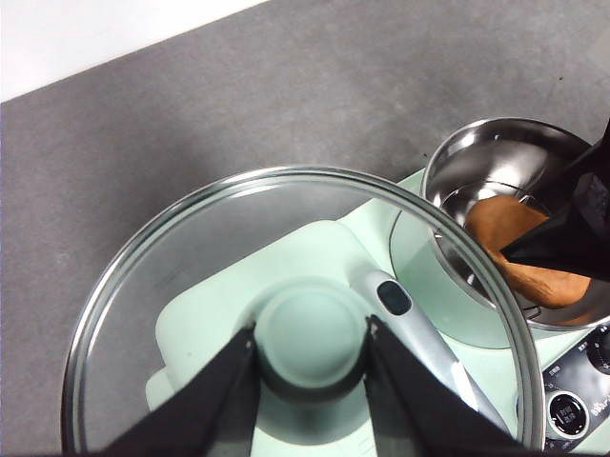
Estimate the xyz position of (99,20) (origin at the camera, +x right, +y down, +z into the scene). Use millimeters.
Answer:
(-220, -216, 449)

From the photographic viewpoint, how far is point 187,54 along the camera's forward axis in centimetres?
50.5

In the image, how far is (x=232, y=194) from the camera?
174 millimetres

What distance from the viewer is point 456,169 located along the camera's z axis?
335 mm

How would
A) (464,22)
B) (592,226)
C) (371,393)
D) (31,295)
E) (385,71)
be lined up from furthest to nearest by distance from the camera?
(464,22) → (385,71) → (31,295) → (592,226) → (371,393)

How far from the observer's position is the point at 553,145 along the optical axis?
1.094 feet

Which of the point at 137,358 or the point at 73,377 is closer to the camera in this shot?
the point at 73,377

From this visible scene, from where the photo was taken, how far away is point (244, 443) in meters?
0.102

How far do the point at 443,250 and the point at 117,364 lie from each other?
0.922 feet

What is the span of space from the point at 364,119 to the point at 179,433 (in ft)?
1.480

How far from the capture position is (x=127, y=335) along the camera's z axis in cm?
37.5

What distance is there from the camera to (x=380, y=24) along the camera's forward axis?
548mm

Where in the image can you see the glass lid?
(285,313)

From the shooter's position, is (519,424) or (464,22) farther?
(464,22)

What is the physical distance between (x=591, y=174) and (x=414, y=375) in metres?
0.223

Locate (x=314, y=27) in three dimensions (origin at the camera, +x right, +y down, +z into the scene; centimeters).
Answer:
(0.2, -25.0, 53.7)

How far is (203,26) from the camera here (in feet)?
1.725

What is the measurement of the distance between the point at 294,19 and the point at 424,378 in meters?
0.541
